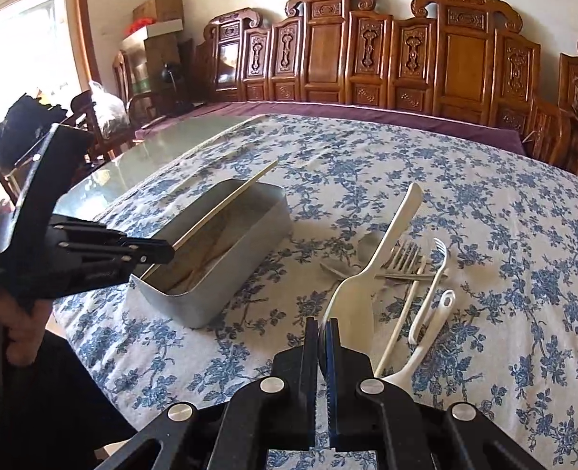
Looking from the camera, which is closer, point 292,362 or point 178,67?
point 292,362

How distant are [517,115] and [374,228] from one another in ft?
3.669

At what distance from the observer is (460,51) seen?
3.070 ft

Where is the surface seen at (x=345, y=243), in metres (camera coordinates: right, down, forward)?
(0.070, 0.011, 0.360)

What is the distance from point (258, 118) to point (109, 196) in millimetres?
493

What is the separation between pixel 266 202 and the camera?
0.416m

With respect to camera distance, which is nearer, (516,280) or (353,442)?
(353,442)

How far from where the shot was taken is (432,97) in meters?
1.101

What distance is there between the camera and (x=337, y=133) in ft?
2.217

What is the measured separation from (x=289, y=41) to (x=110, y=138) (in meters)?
1.261

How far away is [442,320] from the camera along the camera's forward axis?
0.816ft

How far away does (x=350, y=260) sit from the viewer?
0.338m

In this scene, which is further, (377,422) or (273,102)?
(273,102)

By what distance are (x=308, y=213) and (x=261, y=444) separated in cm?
37.5

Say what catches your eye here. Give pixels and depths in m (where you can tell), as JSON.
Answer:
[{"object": "tray", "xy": [233, 267], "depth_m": 0.305}, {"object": "blue floral cloth", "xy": [513, 229], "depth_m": 0.336}, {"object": "white fork", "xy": [433, 286], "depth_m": 0.269}, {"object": "white plastic spoon", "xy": [385, 248]}, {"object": "chopstick", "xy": [403, 316], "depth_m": 0.260}]

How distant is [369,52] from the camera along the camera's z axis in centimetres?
117.8

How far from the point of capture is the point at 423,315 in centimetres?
25.5

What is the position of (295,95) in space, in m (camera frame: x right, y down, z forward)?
(0.020, -0.770, 1.497)
